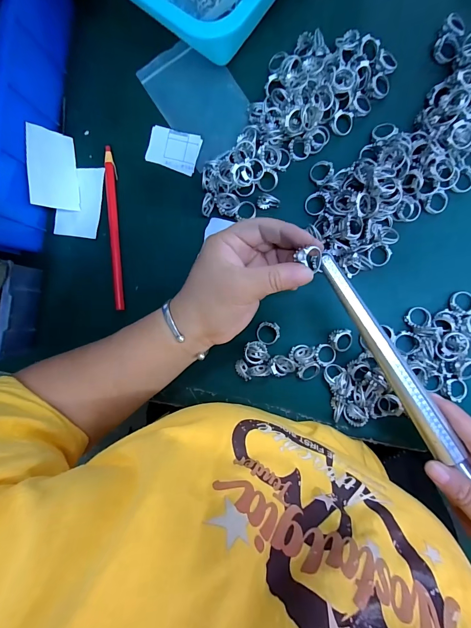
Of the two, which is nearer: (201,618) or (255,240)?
(201,618)

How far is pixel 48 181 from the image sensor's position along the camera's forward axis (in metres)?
0.309

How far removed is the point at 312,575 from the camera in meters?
0.148

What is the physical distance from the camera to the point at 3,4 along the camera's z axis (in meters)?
0.243

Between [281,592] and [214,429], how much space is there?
9.0cm

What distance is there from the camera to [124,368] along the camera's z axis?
0.251 metres

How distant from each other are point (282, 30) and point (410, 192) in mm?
206

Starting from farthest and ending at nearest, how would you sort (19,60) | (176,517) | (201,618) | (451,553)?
(19,60) → (451,553) → (176,517) → (201,618)

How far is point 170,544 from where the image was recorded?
0.128 metres

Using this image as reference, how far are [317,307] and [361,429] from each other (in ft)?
0.417

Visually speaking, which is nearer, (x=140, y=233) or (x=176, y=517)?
(x=176, y=517)

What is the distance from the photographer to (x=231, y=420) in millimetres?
216

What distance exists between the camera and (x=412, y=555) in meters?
0.186

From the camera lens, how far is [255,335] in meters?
0.315

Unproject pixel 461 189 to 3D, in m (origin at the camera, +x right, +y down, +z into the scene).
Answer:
(0.214, -0.118, 0.296)

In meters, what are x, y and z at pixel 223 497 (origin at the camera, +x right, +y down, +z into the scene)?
(-0.006, 0.094, 0.160)

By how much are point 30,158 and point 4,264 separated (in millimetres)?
106

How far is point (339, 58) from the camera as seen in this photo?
29.7 centimetres

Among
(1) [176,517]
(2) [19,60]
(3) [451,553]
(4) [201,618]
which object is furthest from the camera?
(2) [19,60]

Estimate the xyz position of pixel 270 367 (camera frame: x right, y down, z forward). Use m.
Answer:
(0.034, 0.052, 0.305)

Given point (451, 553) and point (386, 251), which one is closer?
point (451, 553)

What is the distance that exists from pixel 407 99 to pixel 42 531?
41.7 cm

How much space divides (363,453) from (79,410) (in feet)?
0.873
